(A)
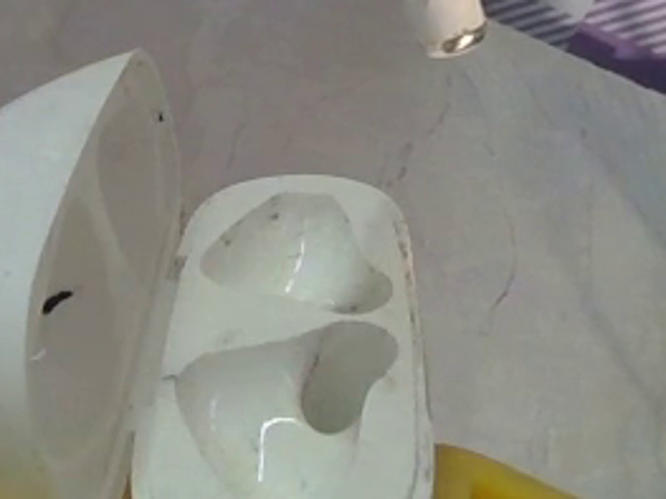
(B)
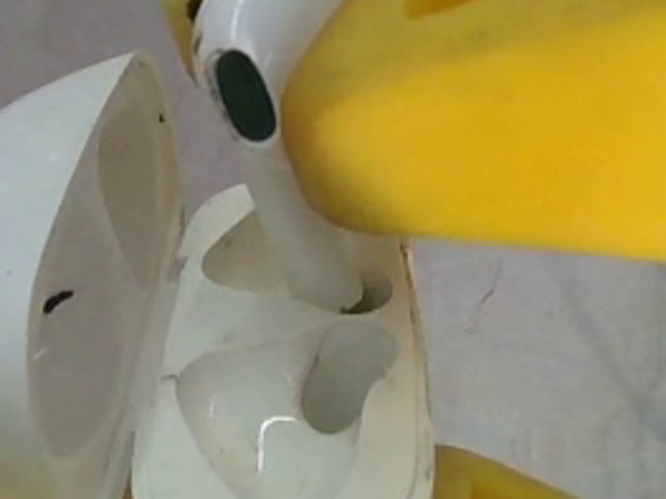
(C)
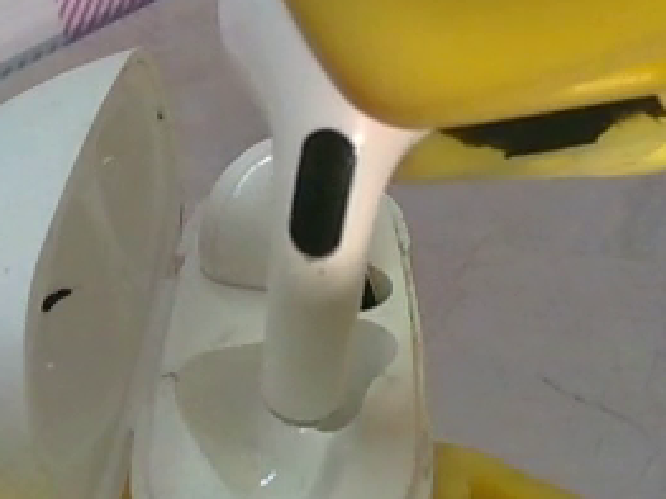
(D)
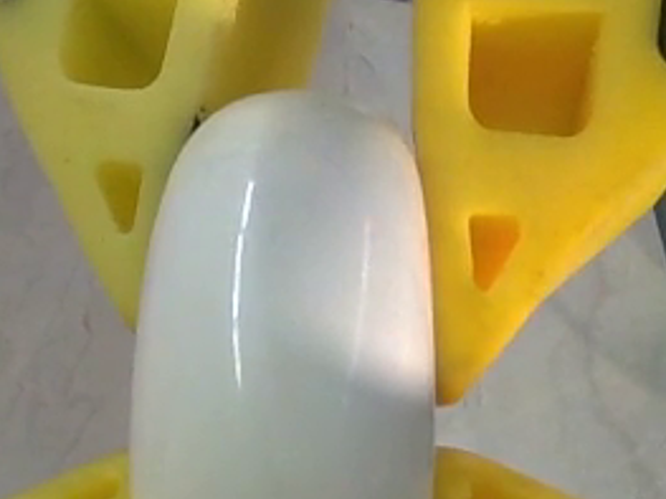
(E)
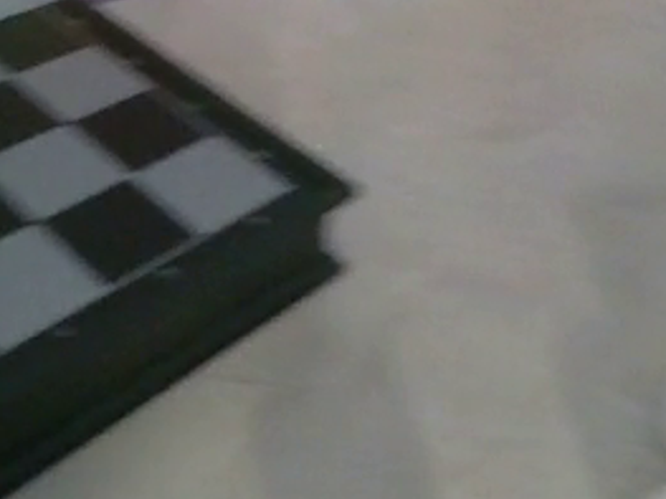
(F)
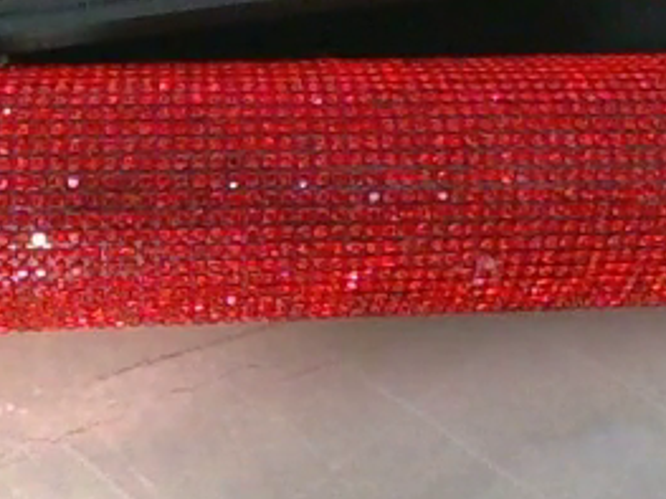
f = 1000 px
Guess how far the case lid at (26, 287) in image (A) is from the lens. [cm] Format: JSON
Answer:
{"result_cm": 6}
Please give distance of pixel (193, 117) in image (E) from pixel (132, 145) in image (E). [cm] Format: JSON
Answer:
{"result_cm": 3}
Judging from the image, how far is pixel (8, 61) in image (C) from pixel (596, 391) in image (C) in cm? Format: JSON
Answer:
{"result_cm": 42}
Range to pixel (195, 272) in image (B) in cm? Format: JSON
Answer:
{"result_cm": 8}
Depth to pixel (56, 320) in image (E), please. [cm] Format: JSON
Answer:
{"result_cm": 30}
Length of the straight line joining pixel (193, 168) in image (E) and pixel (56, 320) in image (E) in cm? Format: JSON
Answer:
{"result_cm": 8}
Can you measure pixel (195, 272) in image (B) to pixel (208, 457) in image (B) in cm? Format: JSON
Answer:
{"result_cm": 2}
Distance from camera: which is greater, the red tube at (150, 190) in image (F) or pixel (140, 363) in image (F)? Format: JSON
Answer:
{"result": "pixel (140, 363) in image (F)"}
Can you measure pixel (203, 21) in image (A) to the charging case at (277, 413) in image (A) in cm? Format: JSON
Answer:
{"result_cm": 44}
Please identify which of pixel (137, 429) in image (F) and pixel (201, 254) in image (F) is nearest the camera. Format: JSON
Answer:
{"result": "pixel (201, 254) in image (F)"}
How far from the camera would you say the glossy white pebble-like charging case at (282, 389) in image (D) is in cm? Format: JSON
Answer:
{"result_cm": 6}
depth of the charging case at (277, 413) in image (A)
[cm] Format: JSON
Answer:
{"result_cm": 7}
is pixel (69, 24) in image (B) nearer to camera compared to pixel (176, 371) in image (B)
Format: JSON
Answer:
{"result": false}
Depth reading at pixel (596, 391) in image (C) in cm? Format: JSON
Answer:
{"result_cm": 37}
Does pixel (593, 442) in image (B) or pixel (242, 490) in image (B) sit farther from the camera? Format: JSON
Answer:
{"result": "pixel (593, 442) in image (B)"}
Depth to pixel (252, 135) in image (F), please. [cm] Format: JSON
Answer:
{"result_cm": 13}
